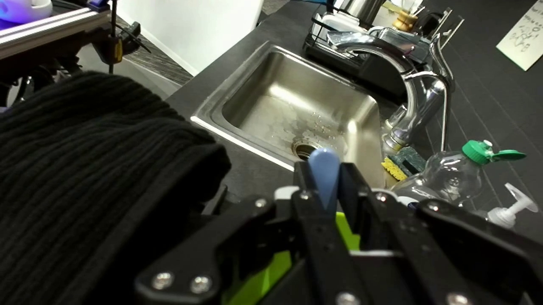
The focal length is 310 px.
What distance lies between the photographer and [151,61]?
85.11 inches

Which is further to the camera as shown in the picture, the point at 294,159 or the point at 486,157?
the point at 294,159

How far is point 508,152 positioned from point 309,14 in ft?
4.176

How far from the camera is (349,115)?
39.36 inches

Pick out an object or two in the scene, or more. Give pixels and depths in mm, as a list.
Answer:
- black ribbed cloth (98, 169): 143 mm
- utensil (325, 163): 160 mm

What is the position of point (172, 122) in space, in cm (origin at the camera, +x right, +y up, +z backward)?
(-5.8, 1.7, -18.1)

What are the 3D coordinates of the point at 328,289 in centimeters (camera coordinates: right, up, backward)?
(1.3, -3.1, -7.1)

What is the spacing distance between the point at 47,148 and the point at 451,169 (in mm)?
374

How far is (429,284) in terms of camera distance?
0.073 m

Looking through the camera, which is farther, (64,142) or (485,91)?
(485,91)

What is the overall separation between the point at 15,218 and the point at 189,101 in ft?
1.562

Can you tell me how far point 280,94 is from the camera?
3.291 feet

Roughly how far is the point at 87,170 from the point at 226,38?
1.638 m

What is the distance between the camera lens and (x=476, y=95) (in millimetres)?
759

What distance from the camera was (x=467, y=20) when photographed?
3.282 ft

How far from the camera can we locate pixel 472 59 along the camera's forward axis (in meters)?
0.853

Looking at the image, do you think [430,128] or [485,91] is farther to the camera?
[430,128]

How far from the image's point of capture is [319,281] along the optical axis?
7.3cm
